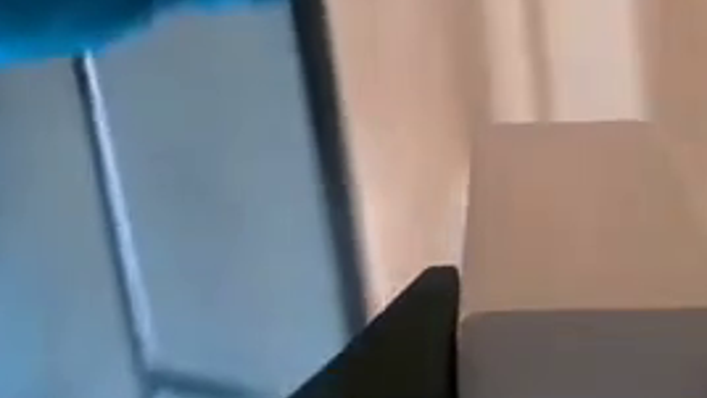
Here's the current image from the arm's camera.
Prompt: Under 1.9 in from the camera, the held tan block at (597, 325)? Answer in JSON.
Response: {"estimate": false}

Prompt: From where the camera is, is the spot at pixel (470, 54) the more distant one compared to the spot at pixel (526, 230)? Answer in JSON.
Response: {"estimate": true}

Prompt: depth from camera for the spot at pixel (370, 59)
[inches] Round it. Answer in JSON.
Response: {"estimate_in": 14}

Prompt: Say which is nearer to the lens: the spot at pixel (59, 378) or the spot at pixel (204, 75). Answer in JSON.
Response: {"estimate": "spot at pixel (204, 75)"}

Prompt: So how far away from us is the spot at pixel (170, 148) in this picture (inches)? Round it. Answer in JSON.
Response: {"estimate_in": 70}

